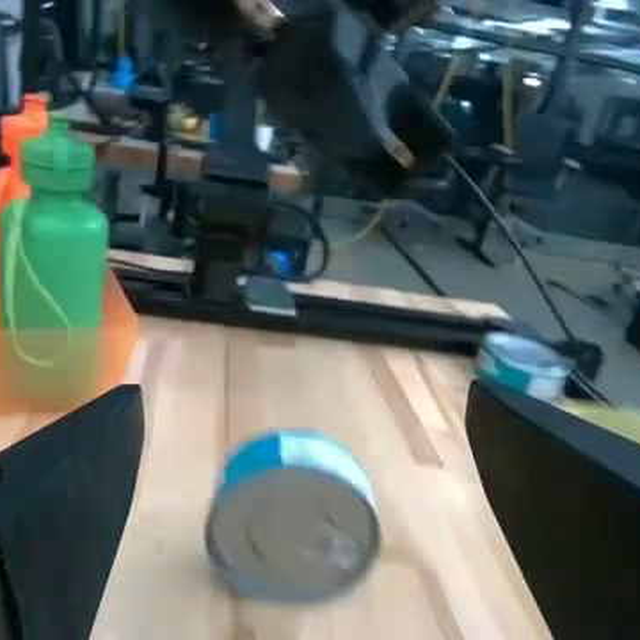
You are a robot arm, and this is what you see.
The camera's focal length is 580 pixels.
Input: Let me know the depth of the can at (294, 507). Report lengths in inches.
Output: 10.0
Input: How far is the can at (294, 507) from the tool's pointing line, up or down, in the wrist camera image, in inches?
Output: 4.4 down
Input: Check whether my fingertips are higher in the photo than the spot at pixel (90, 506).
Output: yes
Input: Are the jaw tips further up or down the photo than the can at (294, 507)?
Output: up
